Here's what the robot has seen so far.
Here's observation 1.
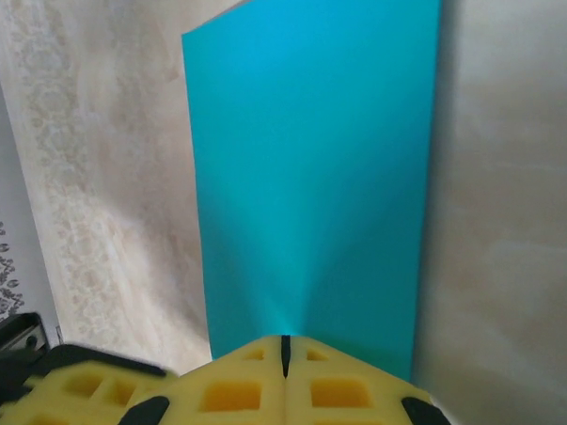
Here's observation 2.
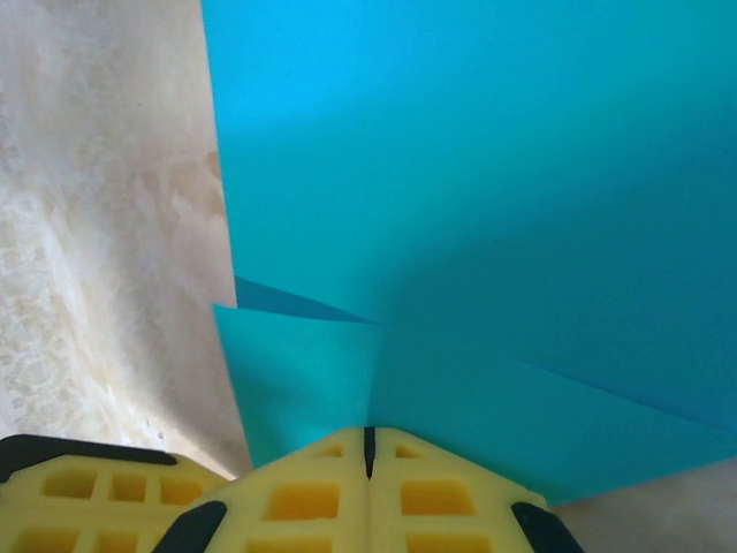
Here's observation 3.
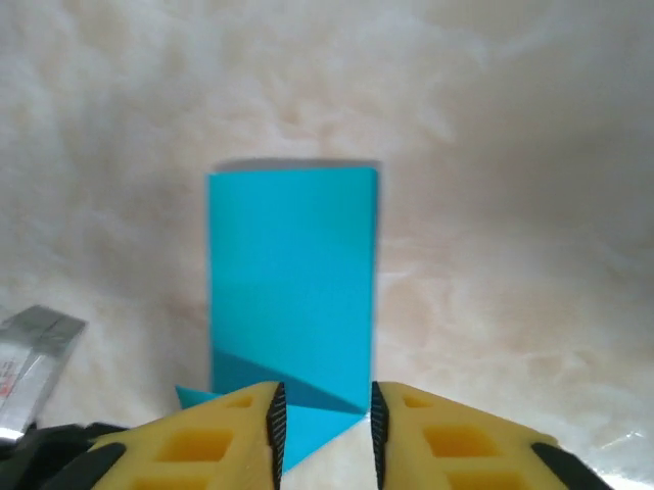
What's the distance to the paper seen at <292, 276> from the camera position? 18.5 cm
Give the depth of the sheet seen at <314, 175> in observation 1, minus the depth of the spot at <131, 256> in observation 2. -5.3 cm
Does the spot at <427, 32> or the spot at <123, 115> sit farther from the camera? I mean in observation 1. the spot at <123, 115>
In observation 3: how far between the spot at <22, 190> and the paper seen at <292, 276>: 36.0 cm
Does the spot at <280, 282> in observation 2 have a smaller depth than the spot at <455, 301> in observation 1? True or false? false
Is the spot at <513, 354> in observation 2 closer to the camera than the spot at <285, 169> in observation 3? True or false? true
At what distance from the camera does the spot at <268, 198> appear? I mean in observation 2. 9.9 cm
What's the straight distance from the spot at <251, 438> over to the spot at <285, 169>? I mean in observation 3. 13.4 cm
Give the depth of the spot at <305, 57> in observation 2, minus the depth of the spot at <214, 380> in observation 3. -14.3 cm
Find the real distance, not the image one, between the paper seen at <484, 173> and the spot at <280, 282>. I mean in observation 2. 5.4 cm
